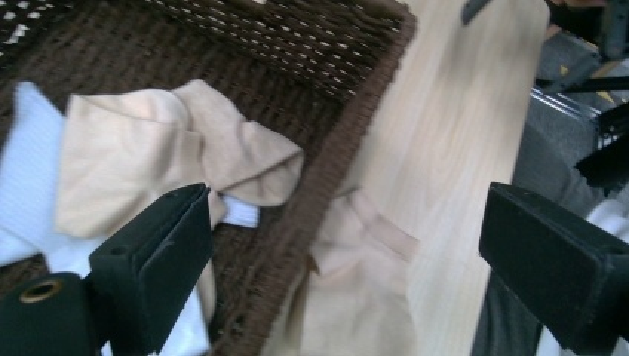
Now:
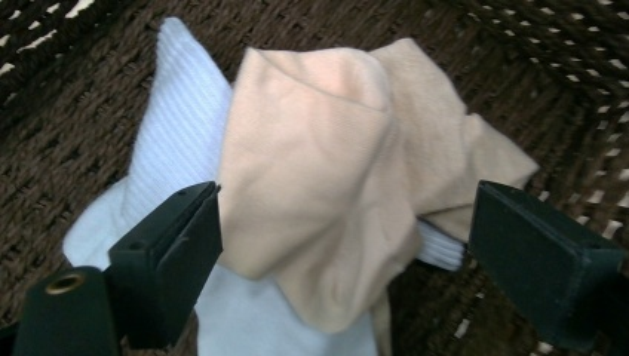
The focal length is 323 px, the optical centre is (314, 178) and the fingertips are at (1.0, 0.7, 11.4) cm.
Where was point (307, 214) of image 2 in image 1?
[121, 191]
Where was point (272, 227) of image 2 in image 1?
[97, 203]
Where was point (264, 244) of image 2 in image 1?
[92, 214]
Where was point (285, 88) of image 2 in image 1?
[102, 116]
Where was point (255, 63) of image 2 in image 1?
[79, 103]
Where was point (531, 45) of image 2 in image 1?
[297, 75]
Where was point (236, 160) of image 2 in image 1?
[69, 163]
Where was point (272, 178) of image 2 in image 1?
[95, 172]
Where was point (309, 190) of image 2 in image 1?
[122, 176]
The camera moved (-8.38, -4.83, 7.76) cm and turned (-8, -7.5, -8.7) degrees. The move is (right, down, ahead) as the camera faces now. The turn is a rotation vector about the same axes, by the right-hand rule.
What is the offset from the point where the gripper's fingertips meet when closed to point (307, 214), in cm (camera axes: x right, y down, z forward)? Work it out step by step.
In image 1: (121, 191)
Lens distortion: small
Without the rotation = (121, 191) rotated by (8, 7.5, 8.7) degrees = (176, 122)
Parallax in x = 176 − 307 = -131 px
Pixels from centre = 176 − 314 = -138 px
Depth = (focal length × move right − pixels from centre × move ahead) / parallax = (323 × (-8.38) − (-138) × 7.76) / (-131) = (-2706.74 − (-1070.88)) / (-131) = -1635.86 / (-131) = 12.5 cm
Right of the camera = (x − centre x) × depth / focal length = (307 − 314) × 12.5 / 323 = -0.3 cm
Down from the camera = (y − centre y) × depth / focal length = (214 − 178) × 12.5 / 323 = 1.4 cm
Offset = (right, down, depth) − fingertips = (-0.3, 1.4, 12.5) − (1.0, 0.7, 11.4) = (-1.3, 0.7, 1.1) cm
Would the fingertips close on that exact spot? maybe
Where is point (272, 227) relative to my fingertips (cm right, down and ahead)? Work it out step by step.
In image 1: (97, 203)
Lens distortion: small
Without the rotation = (97, 203) rotated by (8, 7.5, 8.7) degrees = (155, 130)
Parallax in x = 155 − 272 = -117 px
Pixels from centre = 155 − 314 = -159 px
Depth = (focal length × move right − pixels from centre × move ahead) / parallax = (323 × (-8.38) − (-159) × 7.76) / (-117) = (-2706.74 − (-1233.84)) / (-117) = -1472.9 / (-117) = 12.6 cm
Right of the camera = (x − centre x) × depth / focal length = (272 − 314) × 12.6 / 323 = -1.6 cm
Down from the camera = (y − centre y) × depth / focal length = (227 − 178) × 12.6 / 323 = 1.9 cm
Offset = (right, down, depth) − fingertips = (-1.6, 1.9, 12.6) − (1.0, 0.7, 11.4) = (-2.6, 1.2, 1.2) cm
Would the fingertips close on that exact spot? maybe
